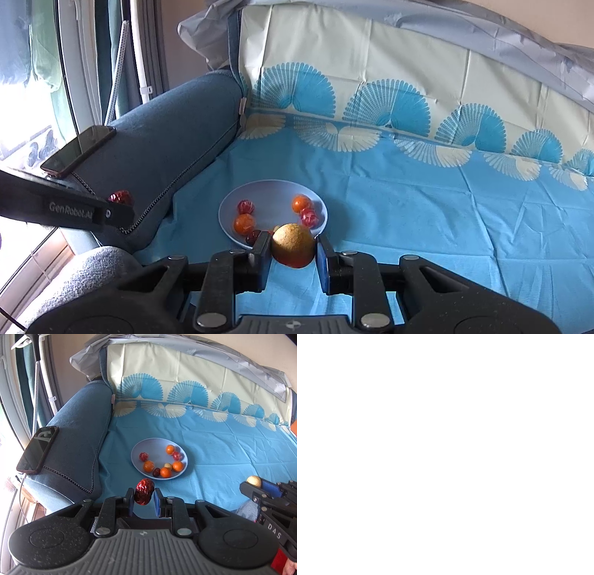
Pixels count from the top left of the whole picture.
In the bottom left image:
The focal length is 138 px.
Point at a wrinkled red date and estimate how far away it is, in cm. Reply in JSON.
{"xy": [144, 491], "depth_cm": 14.3}
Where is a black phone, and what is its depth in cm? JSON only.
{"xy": [38, 450], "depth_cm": 26.2}
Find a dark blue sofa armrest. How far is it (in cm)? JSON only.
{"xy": [78, 438], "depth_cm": 35.6}
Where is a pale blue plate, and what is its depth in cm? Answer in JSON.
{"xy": [158, 446], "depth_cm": 53.2}
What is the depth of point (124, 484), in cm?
41.1
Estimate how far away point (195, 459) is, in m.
0.509
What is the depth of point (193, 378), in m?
0.682
